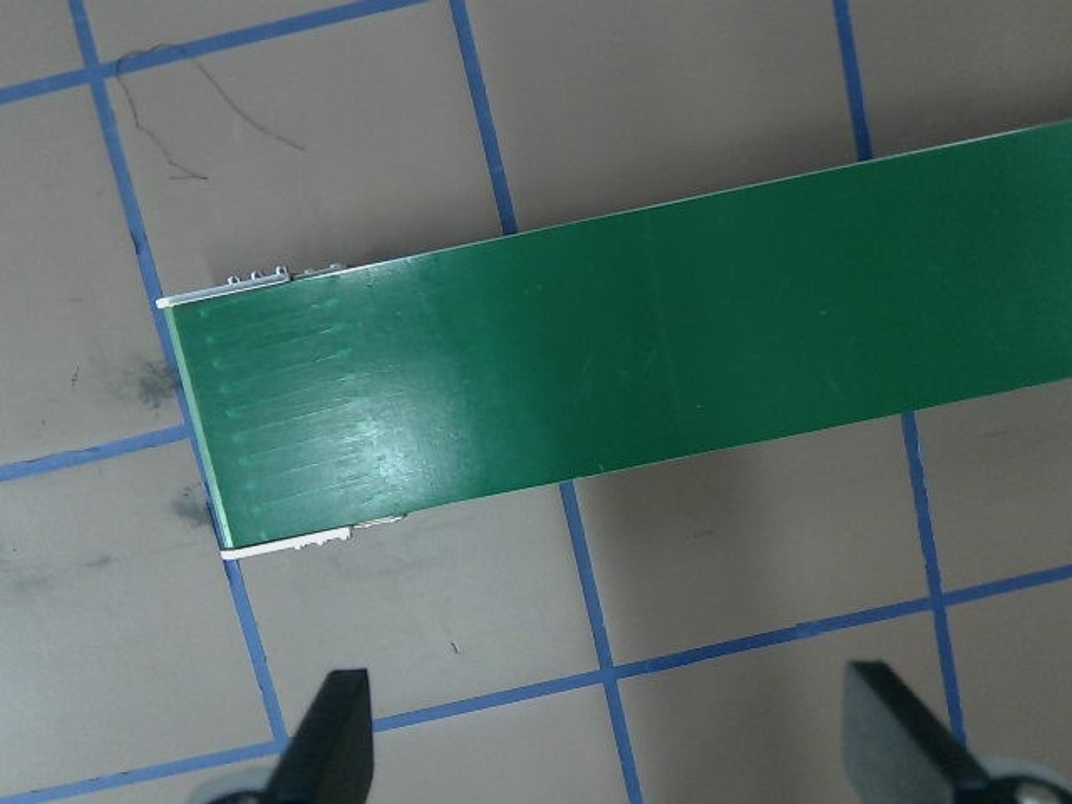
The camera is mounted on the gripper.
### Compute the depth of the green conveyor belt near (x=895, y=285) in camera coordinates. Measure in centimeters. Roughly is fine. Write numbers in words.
forty-five centimetres

